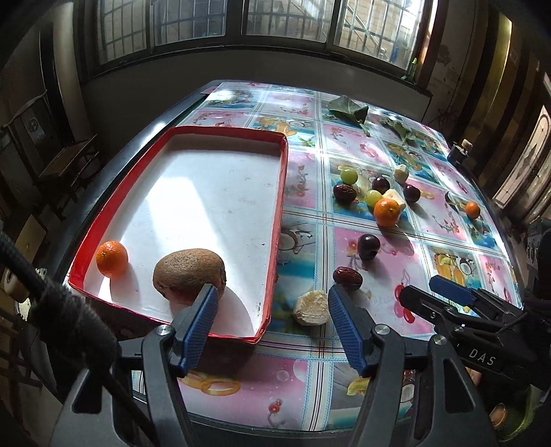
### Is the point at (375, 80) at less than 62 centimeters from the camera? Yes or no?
No.

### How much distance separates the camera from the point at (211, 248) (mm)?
207 millimeters.

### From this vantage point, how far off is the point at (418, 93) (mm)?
960 millimeters.

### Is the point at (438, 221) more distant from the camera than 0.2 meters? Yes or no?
Yes.

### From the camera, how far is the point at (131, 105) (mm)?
1134 millimeters.

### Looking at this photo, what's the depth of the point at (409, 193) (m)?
0.276 meters.

